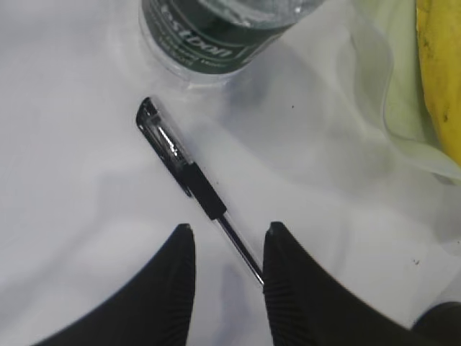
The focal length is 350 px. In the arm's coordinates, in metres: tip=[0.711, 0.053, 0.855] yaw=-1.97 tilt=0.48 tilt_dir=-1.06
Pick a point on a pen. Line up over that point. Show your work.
Pen: pixel (189, 178)
Going straight down, the gripper lands at: (187, 202)
Error right in the picture ≈ 0.000 m
Error up in the picture ≈ 0.013 m
Picture right, in the arm's axes = (cos(yaw), sin(yaw)) = (cos(-1.97), sin(-1.97)) = (-0.389, -0.921)
Picture up, in the arm's axes = (-sin(yaw), cos(yaw)) = (0.921, -0.389)
Move = error right × picture right + error up × picture up = 0.000 × (-0.389, -0.921) + 0.013 × (0.921, -0.389) = (0.012, -0.005) m
Goal = tip + move = (0.711, 0.053) + (0.012, -0.005) = (0.723, 0.048) m
Distance to move = √(0.012² + (-0.005)²) = 0.013 m
Already lined up (within 0.02 m)? 0.013 < 0.02, so yes
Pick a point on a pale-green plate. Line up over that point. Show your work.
Pale-green plate: pixel (392, 101)
Going straight down, the gripper lands at: (187, 202)
Error right in the picture ≈ 0.131 m
Error up in the picture ≈ 0.057 m
Picture right, in the arm's axes = (cos(yaw), sin(yaw)) = (cos(-1.97), sin(-1.97)) = (-0.389, -0.921)
Picture up, in the arm's axes = (-sin(yaw), cos(yaw)) = (0.921, -0.389)
Move = error right × picture right + error up × picture up = 0.131 × (-0.389, -0.921) + 0.057 × (0.921, -0.389) = (0.002, -0.143) m
Goal = tip + move = (0.711, 0.053) + (0.002, -0.143) = (0.713, -0.090) m
Distance to move = √(0.002² + (-0.143)²) = 0.143 m
Already lined up (within 0.02 m)? 0.143 ≥ 0.02, so no
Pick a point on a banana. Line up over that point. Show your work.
Banana: pixel (441, 79)
Going straight down, the gripper lands at: (187, 202)
Error right in the picture ≈ 0.143 m
Error up in the picture ≈ 0.066 m
Picture right, in the arm's axes = (cos(yaw), sin(yaw)) = (cos(-1.97), sin(-1.97)) = (-0.389, -0.921)
Picture up, in the arm's axes = (-sin(yaw), cos(yaw)) = (0.921, -0.389)
Move = error right × picture right + error up × picture up = 0.143 × (-0.389, -0.921) + 0.066 × (0.921, -0.389) = (0.005, -0.157) m
Goal = tip + move = (0.711, 0.053) + (0.005, -0.157) = (0.716, -0.104) m
Distance to move = √(0.005² + (-0.157)²) = 0.157 m
Already lined up (within 0.02 m)? 0.157 ≥ 0.02, so no
